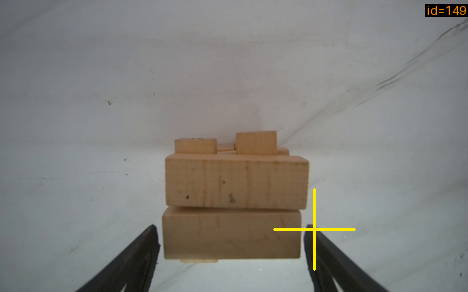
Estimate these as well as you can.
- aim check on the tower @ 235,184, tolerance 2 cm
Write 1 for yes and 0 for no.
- 0
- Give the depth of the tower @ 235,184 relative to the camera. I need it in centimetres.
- About 8.5 cm
